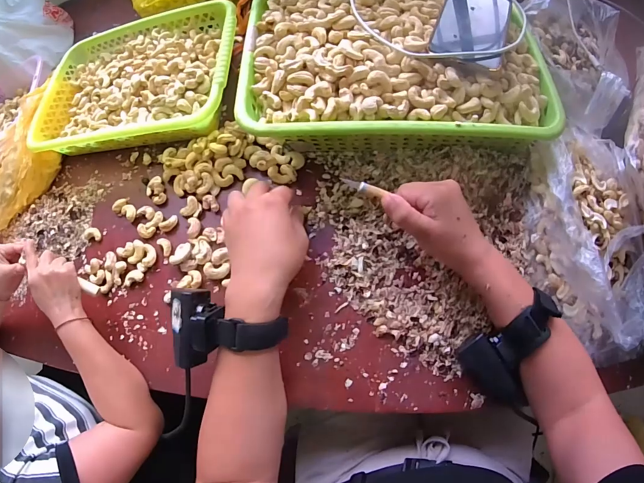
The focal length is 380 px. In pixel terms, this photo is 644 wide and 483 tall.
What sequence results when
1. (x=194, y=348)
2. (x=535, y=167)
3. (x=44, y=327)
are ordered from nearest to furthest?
1. (x=194, y=348)
2. (x=535, y=167)
3. (x=44, y=327)

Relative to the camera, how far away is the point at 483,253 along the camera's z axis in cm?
31.4

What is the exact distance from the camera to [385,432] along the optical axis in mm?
442

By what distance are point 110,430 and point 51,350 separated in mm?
164

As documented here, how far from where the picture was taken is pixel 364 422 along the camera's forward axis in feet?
1.474

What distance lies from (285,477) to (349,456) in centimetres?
12.6

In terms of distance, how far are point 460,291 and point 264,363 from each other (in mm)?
203

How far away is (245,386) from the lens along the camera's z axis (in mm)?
295

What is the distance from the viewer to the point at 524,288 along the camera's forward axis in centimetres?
30.5

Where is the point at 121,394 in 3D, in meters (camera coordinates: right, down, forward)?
(-0.203, 0.163, 0.328)

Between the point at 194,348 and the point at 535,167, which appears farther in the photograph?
the point at 535,167

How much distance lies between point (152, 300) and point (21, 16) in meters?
0.725

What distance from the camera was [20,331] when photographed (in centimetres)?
40.4

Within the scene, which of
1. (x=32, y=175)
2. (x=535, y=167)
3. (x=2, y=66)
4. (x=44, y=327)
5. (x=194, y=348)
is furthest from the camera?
(x=2, y=66)

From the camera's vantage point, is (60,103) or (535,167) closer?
(535,167)

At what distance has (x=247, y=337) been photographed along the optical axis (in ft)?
0.962

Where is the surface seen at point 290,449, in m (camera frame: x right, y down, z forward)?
(-0.031, 0.293, 0.474)

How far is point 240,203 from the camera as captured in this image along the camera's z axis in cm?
33.9

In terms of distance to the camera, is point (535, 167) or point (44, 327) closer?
point (535, 167)

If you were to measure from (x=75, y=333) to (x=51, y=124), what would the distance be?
0.363 metres

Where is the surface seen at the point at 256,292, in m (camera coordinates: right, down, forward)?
(-0.052, 0.041, 0.296)

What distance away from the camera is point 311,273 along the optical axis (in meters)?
0.393

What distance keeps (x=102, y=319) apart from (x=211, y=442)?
22.5 cm
